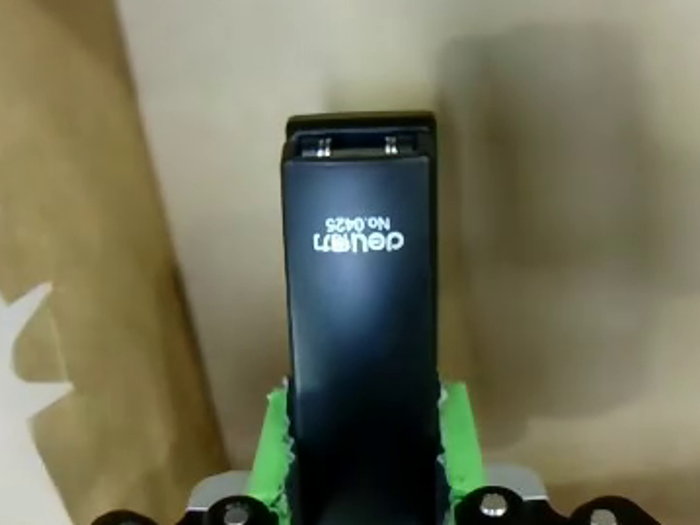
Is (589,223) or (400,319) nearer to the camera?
(400,319)

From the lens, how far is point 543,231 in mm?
195

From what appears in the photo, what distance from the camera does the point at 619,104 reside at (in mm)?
179

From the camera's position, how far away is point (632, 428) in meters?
0.209

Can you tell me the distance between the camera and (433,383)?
122mm

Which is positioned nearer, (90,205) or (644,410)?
(90,205)

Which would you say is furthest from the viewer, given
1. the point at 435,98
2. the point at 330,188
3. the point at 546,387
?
the point at 546,387

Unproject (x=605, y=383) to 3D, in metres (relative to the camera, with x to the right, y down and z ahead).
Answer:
(0.078, 0.038, 0.206)

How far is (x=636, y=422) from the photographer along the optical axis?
0.208 metres

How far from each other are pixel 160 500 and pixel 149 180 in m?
0.095

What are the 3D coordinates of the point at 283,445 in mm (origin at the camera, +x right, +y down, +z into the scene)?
(-12, 33, 126)

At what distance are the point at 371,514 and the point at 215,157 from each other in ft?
0.390

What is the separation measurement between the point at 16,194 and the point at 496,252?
0.128m

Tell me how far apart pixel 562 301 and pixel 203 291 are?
0.361ft

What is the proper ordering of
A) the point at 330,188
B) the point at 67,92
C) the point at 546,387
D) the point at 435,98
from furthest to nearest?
1. the point at 546,387
2. the point at 435,98
3. the point at 67,92
4. the point at 330,188

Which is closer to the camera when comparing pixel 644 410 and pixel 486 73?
pixel 486 73

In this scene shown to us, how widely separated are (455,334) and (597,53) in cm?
9.1

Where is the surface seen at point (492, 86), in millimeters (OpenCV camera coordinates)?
(38, -47, 184)

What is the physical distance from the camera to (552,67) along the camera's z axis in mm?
180

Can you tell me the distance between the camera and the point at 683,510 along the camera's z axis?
0.707 feet

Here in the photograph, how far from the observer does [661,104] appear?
0.177 metres

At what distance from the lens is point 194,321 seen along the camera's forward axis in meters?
0.225

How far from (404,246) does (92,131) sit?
0.104m
